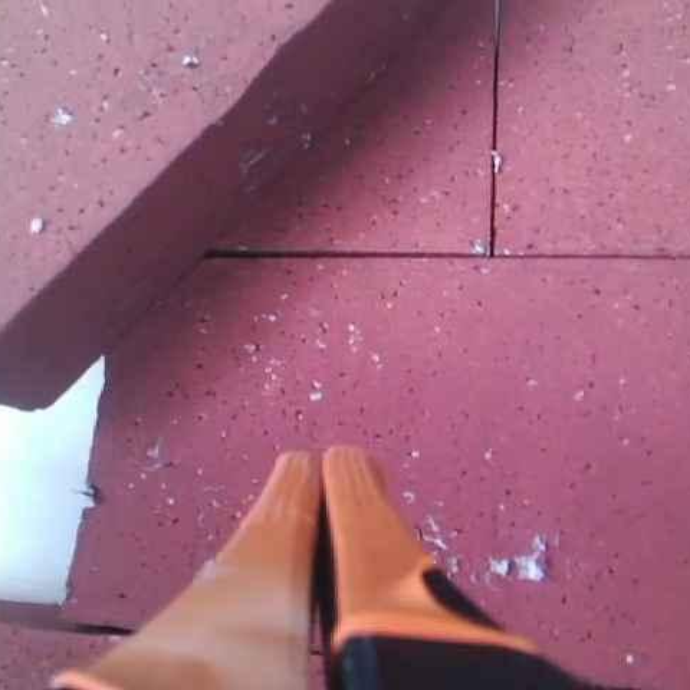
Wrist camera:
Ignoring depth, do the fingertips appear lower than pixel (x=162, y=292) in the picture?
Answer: yes
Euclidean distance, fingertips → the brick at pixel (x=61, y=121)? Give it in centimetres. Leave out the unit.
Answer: 15.3
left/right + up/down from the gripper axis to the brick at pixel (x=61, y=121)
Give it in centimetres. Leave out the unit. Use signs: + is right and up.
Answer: (-7.9, 5.2)
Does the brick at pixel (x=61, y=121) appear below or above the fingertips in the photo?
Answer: above
